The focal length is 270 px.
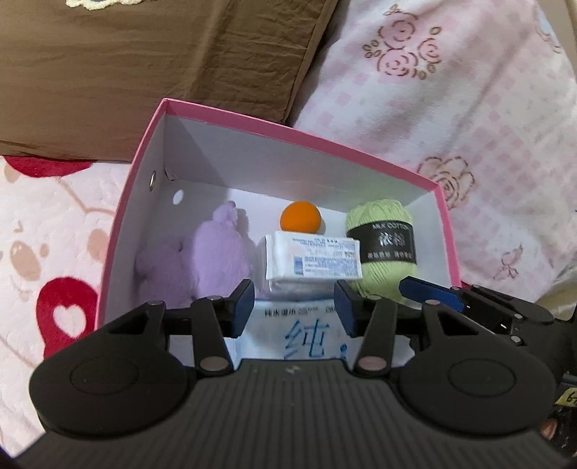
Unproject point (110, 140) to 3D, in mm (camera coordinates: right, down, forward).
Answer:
(-175, -80, 209)

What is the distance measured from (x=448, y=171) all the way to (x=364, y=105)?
13.3 cm

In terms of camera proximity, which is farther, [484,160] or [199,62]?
[484,160]

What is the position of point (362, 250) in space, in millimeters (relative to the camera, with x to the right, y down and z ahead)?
(70, 28, 260)

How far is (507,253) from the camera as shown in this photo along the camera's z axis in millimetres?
318

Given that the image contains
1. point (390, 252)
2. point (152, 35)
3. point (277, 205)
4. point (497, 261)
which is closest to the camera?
point (152, 35)

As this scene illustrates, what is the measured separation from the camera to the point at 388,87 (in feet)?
0.709

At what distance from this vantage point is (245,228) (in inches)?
10.67

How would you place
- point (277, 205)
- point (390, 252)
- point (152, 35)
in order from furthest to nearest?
1. point (277, 205)
2. point (390, 252)
3. point (152, 35)

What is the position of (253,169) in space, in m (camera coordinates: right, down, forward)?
(-0.036, -0.050, 0.248)

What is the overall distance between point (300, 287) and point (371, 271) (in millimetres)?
73

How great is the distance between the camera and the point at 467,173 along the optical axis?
0.276m

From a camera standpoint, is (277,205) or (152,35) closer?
(152,35)

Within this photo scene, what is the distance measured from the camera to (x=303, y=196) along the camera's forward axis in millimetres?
292

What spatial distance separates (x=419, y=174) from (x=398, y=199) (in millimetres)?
38

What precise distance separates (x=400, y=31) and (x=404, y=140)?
11.6cm

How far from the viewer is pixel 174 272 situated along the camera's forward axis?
197 millimetres

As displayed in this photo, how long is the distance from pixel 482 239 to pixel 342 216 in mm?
217

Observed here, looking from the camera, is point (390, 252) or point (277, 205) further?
point (277, 205)

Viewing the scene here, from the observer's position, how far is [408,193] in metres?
0.279

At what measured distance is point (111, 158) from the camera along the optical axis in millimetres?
226

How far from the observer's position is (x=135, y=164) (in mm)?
144

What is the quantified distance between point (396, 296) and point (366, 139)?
0.158 m
